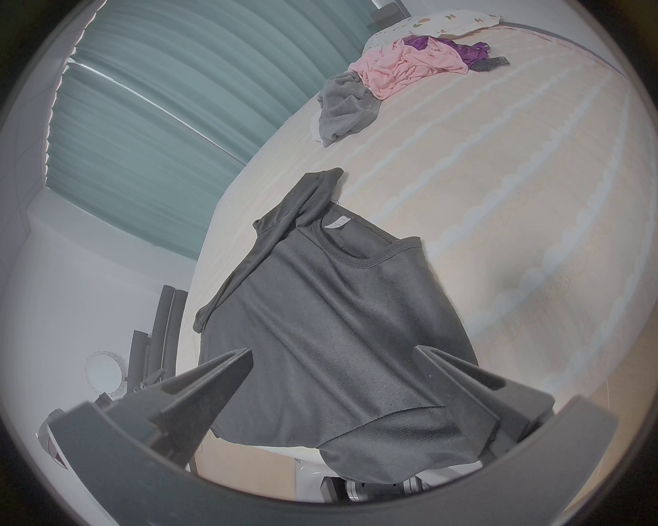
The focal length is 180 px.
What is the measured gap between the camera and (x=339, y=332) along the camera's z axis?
0.175 m

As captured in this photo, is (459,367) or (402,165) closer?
(459,367)

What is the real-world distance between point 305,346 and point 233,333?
0.210 metres

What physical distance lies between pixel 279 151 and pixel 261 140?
89.8 centimetres

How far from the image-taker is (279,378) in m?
0.200

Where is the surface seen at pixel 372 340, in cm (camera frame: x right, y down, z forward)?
(4.0, 7.0, 15.1)

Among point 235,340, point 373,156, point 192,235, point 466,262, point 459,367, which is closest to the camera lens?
point 459,367

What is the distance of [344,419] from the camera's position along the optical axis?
0.434 feet

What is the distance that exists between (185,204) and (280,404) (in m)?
2.149

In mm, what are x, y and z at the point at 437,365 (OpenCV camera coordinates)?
(49, 46, 66)

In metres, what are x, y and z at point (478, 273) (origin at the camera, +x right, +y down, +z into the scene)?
(0.123, 0.008, 0.119)

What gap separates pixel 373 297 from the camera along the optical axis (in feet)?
0.551

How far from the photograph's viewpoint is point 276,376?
8.08 inches

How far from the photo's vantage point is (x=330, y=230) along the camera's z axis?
0.798 feet

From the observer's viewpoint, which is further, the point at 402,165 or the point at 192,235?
the point at 192,235

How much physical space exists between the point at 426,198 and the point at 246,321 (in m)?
0.335

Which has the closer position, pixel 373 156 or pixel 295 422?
pixel 295 422

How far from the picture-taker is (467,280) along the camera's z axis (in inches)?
4.84

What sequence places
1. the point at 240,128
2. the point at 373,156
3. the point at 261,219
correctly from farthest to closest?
the point at 240,128 → the point at 261,219 → the point at 373,156

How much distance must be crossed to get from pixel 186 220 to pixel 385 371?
2.358 meters

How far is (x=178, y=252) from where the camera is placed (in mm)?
1997

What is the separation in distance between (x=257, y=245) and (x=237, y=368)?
31.1 cm

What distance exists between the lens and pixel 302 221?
27.6cm
